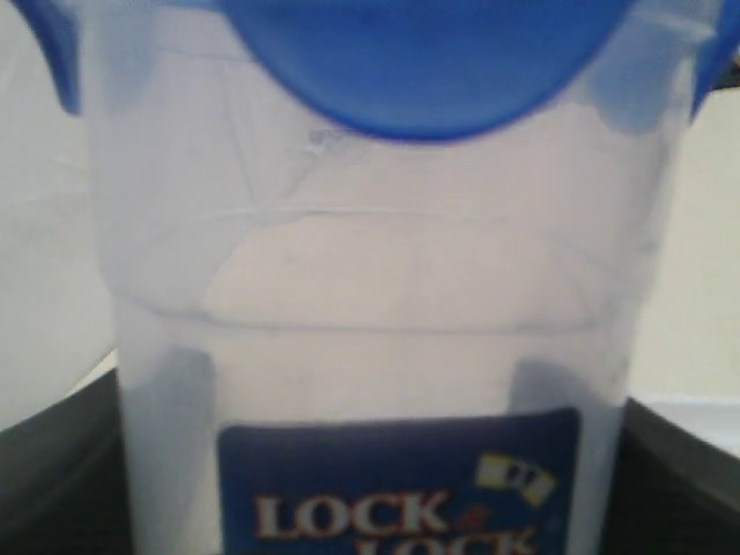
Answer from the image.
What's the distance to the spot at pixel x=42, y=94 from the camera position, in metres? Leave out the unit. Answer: 0.461
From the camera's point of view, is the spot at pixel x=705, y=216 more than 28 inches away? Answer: no
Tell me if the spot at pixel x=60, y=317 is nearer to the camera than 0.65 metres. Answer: yes
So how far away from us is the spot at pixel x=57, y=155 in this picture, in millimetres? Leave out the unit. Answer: 468
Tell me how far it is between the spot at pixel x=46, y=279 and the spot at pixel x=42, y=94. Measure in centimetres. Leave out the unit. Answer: 14.8
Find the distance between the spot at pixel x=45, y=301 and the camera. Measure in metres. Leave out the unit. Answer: 0.451
